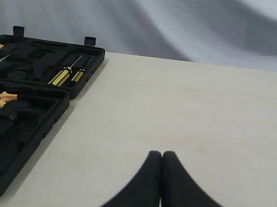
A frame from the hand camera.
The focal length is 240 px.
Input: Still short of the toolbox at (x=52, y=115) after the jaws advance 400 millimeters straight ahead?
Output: Nope.
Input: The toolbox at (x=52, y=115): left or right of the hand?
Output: Left.
